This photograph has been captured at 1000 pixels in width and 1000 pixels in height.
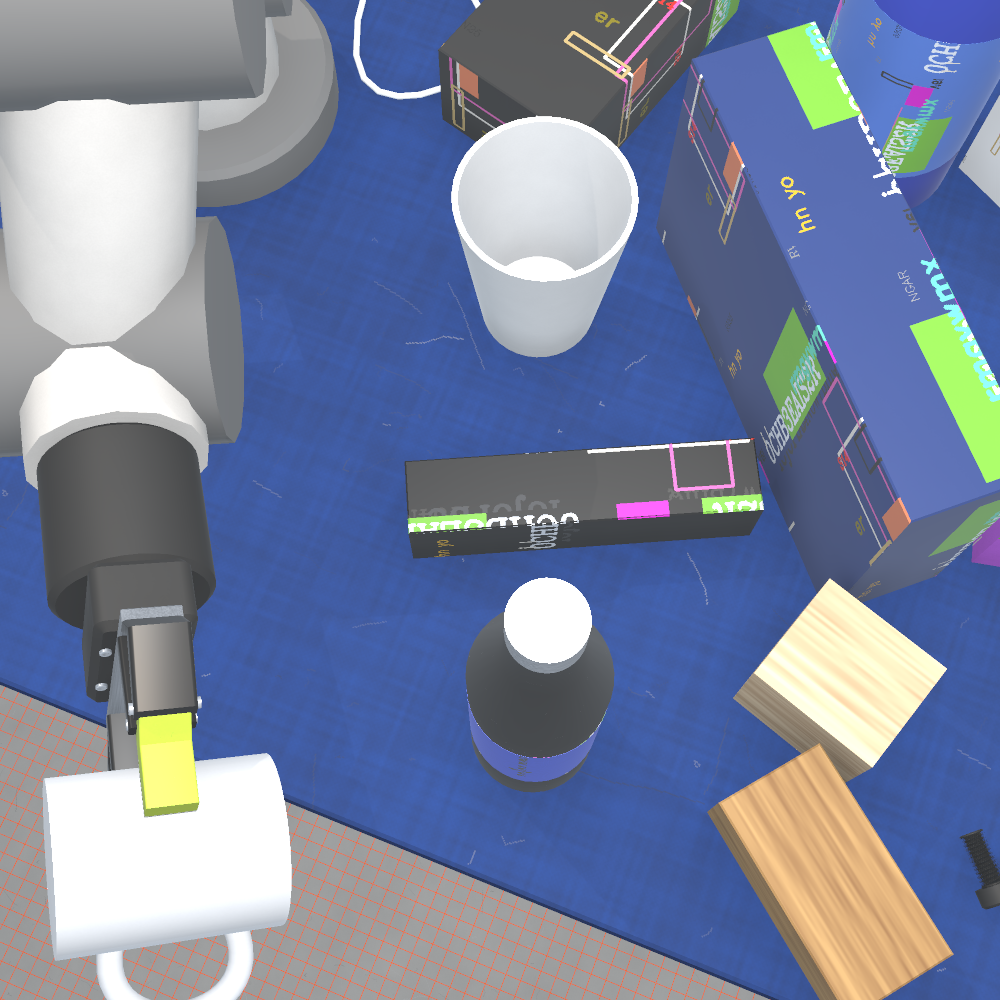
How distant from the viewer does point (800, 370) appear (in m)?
0.648

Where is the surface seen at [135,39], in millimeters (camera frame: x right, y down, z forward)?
(-129, -163, 509)

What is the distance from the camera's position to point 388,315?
30.78 inches

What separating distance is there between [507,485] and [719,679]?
0.473 ft

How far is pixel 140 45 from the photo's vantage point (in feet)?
1.677

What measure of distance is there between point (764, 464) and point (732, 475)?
0.047 metres

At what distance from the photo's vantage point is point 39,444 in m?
0.625

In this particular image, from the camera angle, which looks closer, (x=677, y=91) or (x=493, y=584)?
(x=493, y=584)

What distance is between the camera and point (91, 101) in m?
0.541

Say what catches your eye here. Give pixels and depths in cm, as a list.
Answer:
- mug [166,867]: 52.9 cm
- cup [543,227]: 76.5 cm

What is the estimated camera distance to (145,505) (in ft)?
1.980

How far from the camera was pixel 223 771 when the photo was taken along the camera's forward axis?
0.558 meters

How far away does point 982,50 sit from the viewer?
2.170 feet

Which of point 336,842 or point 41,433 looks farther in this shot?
point 336,842

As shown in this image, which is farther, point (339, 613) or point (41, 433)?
point (339, 613)

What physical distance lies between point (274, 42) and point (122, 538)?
1.061 ft

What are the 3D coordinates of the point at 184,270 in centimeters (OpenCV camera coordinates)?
(-13.9, -10.1, 63.6)

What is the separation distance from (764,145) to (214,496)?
1.073 ft
